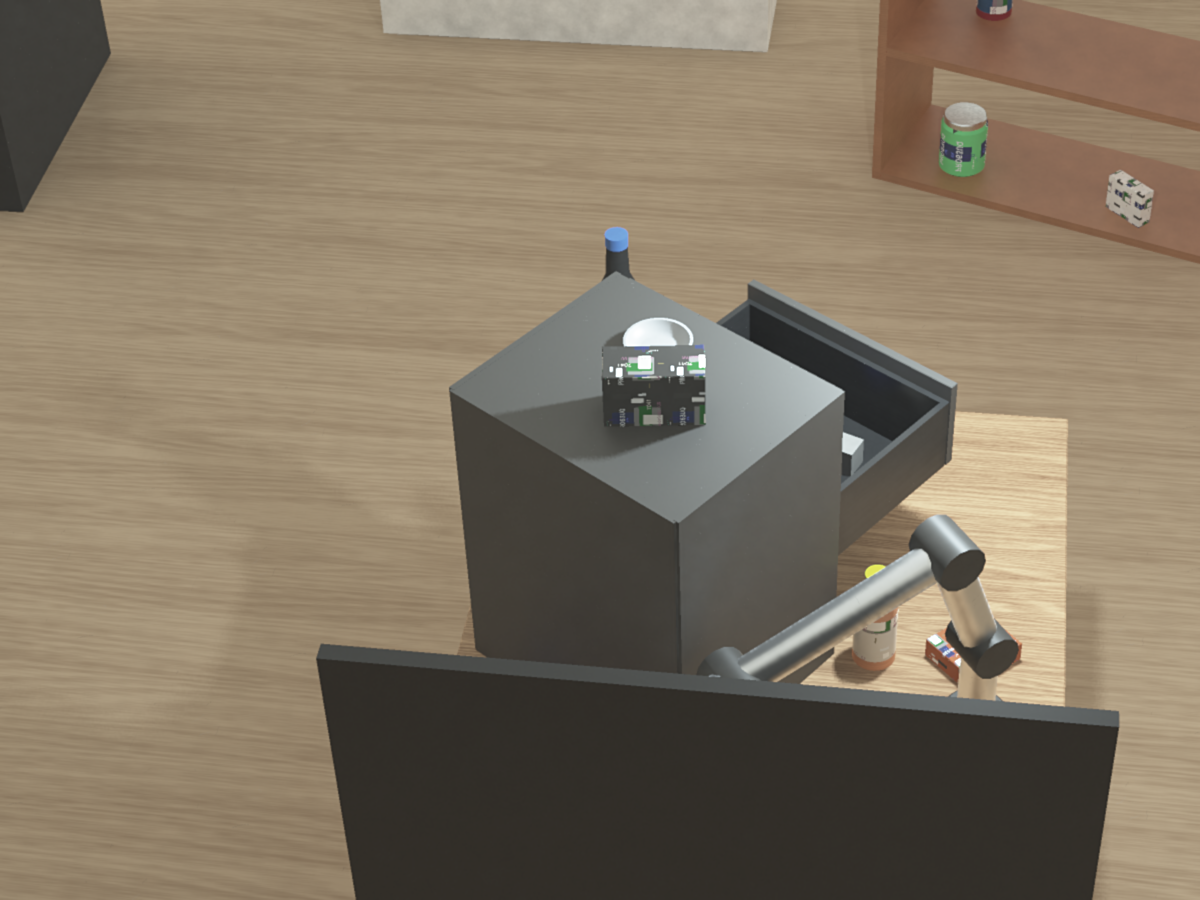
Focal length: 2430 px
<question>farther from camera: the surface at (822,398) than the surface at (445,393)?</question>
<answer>no</answer>
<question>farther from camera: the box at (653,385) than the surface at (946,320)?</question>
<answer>no</answer>
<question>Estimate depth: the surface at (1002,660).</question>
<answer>2.77 metres</answer>
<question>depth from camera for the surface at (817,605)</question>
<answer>2.89 metres</answer>
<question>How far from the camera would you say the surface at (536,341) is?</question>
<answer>2.79 metres</answer>
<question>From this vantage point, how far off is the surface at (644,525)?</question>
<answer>2.60 metres</answer>
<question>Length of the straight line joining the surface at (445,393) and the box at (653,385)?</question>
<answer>1.73 metres</answer>
